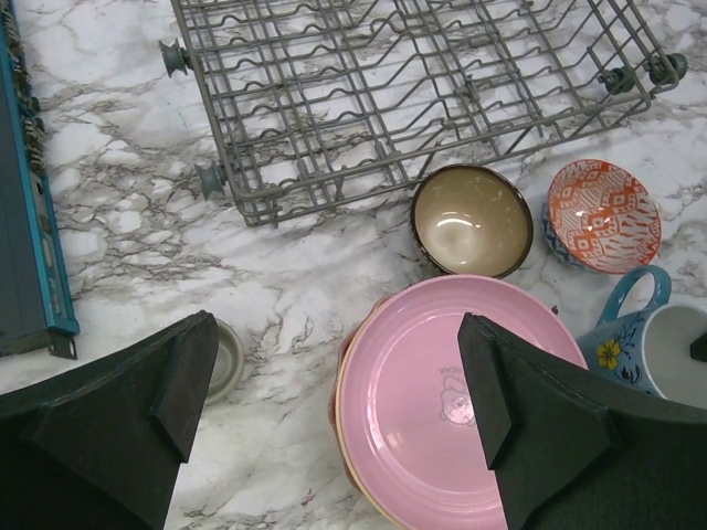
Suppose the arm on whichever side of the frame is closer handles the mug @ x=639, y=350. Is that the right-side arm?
yes
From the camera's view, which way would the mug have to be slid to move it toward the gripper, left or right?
left
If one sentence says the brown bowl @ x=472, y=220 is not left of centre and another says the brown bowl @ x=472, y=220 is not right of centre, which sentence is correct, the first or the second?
the first
